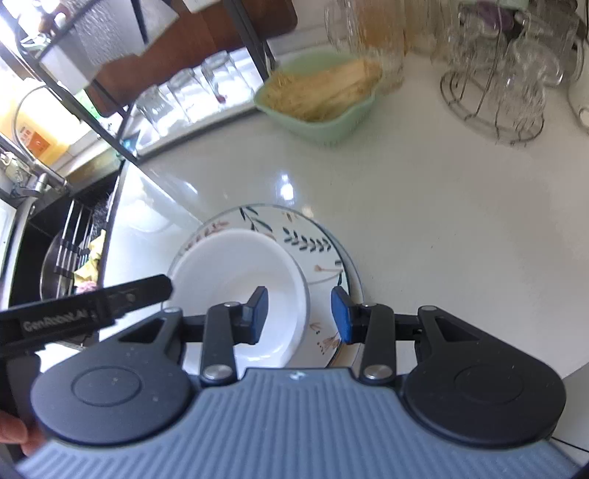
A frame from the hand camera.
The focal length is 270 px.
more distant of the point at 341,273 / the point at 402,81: the point at 402,81
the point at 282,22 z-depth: 13 in
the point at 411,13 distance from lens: 12 in
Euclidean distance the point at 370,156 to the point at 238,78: 10 in
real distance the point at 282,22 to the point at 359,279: 15 in
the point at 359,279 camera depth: 9 in
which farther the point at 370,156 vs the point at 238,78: the point at 238,78
